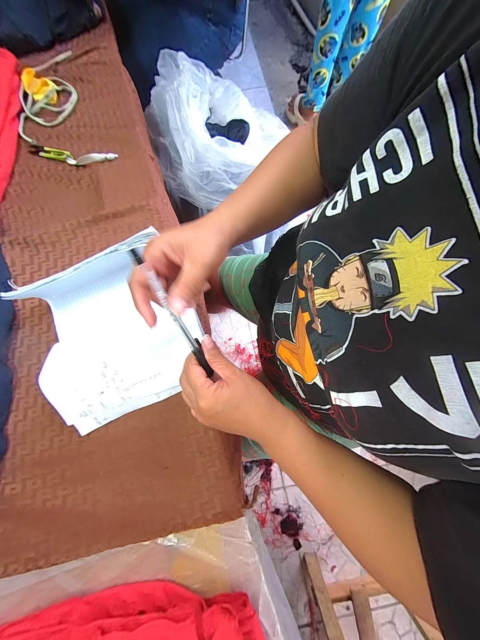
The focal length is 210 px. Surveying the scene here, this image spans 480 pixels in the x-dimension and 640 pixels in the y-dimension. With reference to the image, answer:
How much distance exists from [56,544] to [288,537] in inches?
34.85

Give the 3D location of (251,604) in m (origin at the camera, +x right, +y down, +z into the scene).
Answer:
(0.013, 0.332, 0.247)

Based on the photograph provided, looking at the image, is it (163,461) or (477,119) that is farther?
(163,461)

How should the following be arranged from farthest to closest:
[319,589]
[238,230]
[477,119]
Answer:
[319,589]
[238,230]
[477,119]

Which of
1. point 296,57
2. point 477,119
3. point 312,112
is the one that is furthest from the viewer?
point 296,57

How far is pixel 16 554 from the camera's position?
0.265 metres

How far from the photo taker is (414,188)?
5.54 inches

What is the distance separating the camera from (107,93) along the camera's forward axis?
1.506 ft

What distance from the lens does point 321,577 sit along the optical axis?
70.1cm

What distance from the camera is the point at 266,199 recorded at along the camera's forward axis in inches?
9.48

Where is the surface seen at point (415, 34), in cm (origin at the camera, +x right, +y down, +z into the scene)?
(10.5, -17.0, 12.6)

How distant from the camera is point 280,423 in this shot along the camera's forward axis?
20.4 cm

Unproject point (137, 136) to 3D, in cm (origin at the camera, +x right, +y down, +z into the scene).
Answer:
(-21.3, -38.1, 44.0)

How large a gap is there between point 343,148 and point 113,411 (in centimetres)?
40.4

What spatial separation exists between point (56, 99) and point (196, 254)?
0.614 meters

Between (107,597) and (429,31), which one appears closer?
(429,31)

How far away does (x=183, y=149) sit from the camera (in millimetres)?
506

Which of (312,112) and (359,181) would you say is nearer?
(359,181)

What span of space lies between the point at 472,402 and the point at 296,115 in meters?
1.680

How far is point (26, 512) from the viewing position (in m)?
0.276

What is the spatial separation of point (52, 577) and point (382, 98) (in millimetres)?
602

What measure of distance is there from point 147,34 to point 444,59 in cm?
102.6

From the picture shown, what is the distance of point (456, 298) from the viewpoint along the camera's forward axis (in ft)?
0.412
